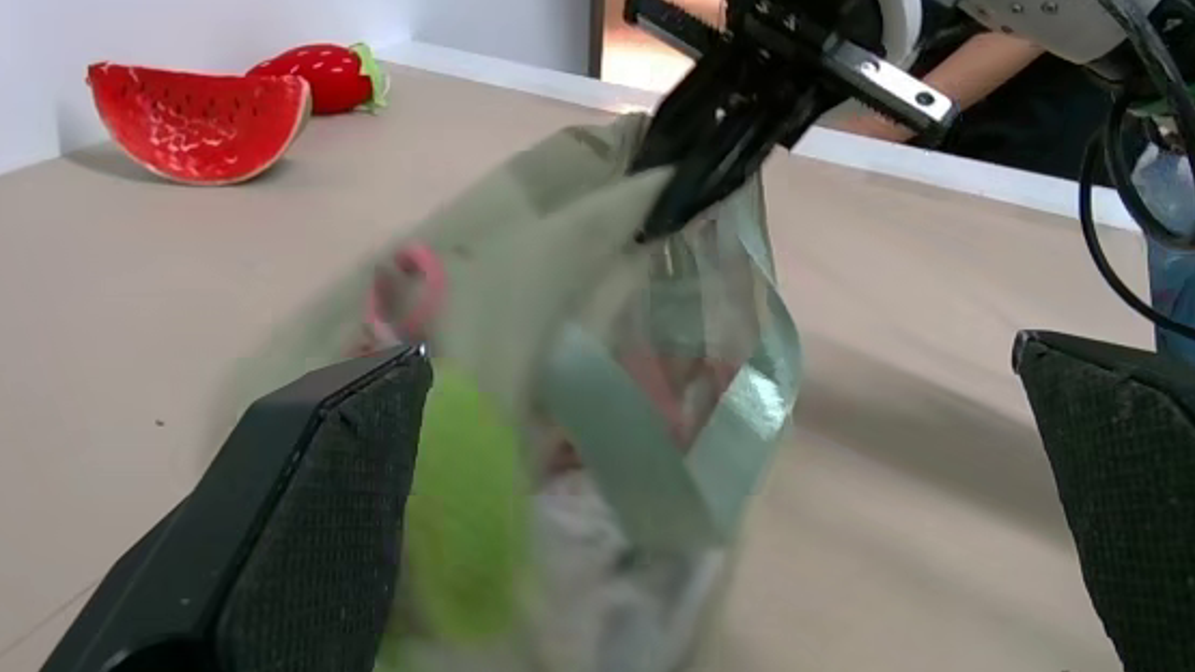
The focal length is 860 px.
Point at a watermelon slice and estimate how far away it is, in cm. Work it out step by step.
Pixel: (207, 130)
Edges: (103, 120), (296, 133)
Apparent size = √((296 − 103)² + (133 − 120)²) = 193 px
Real size ≈ 13.3 cm
Distance = focal length × real size / apparent size = 860 × 13.3 / 193 = 59.3 cm
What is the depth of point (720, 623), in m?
0.305
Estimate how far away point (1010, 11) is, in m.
0.307
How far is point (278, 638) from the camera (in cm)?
6.3
